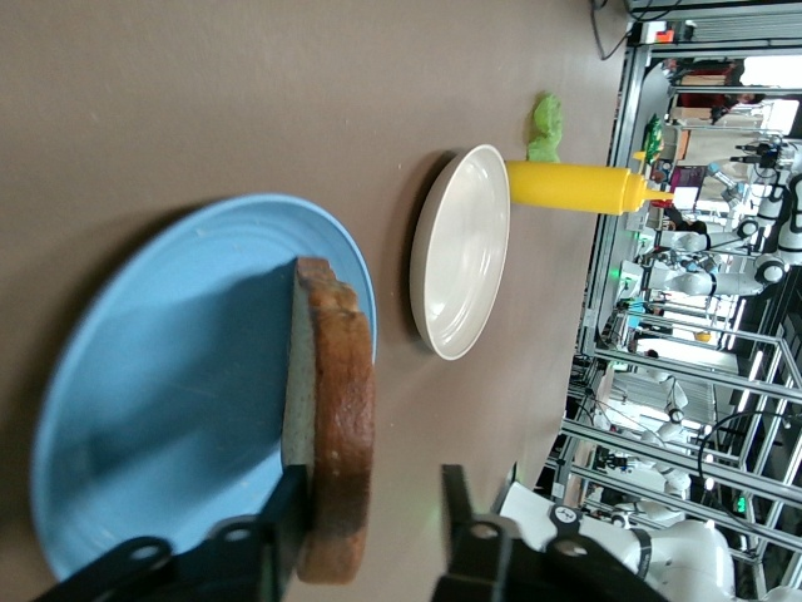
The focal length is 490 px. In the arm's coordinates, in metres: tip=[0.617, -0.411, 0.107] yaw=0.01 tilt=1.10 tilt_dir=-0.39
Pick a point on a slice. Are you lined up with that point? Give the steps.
Slice: pixel (327, 435)
Spot straight below the gripper: (179, 406)
Gap right in the picture ≈ -0.012 m (measured parallel to the ground, though from here the point appears right of the landing spot)
Gap up in the picture ≈ 0.029 m (measured parallel to the ground, though from here the point appears below the landing spot)
Picture right, in the arm's axes = (cos(yaw), sin(yaw)) = (cos(0.01), sin(0.01)) = (1.000, 0.010)
Picture up, in the arm's axes = (-sin(yaw), cos(yaw)) = (-0.010, 1.000)
Move = gap right × picture right + gap up × picture up = -0.012 × (1.000, 0.010) + 0.029 × (-0.010, 1.000) = (-0.012, 0.029) m
Goal = tip + move = (0.617, -0.411) + (-0.012, 0.029) = (0.605, -0.382) m
Distance to move = √((-0.012)² + 0.029²) = 0.031 m
Lined up (within 0.02 m)? 0.031 ≥ 0.02, so no
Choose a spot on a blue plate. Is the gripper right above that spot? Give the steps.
Blue plate: pixel (159, 425)
Spot straight below the gripper: (179, 406)
Gap right in the picture ≈ -0.010 m
Gap up in the picture ≈ -0.003 m
Picture right, in the arm's axes = (cos(yaw), sin(yaw)) = (cos(0.01), sin(0.01)) = (1.000, 0.010)
Picture up, in the arm's axes = (-sin(yaw), cos(yaw)) = (-0.010, 1.000)
Move = gap right × picture right + gap up × picture up = -0.010 × (1.000, 0.010) + (-0.003) × (-0.010, 1.000) = (-0.010, -0.003) m
Goal = tip + move = (0.617, -0.411) + (-0.010, -0.003) = (0.607, -0.414) m
Distance to move = √((-0.010)² + (-0.003)²) = 0.010 m
Lined up (within 0.02 m)? 0.010 < 0.02, so yes
